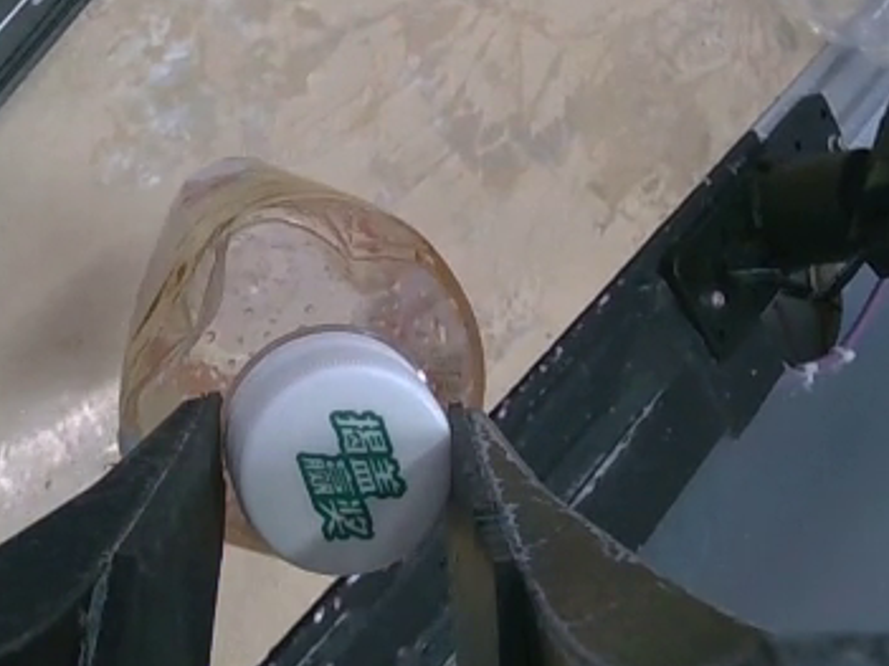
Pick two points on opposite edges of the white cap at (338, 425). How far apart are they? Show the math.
Actual size: about 3.2 cm
Opposite edges: (338, 333), (338, 573)
Size in the image = 573 - 333 = 240 px
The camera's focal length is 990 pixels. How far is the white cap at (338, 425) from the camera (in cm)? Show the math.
Distance from the camera = focal length * actual size / size in the image = 990 * 3.2 / 240 = 13.2 cm
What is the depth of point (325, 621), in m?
0.393
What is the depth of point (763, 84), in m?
0.616
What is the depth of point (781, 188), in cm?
55.8
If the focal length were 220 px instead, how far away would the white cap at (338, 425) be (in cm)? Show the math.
Distance from the camera = focal length * actual size / size in the image = 220 * 3.2 / 240 = 2.9 cm
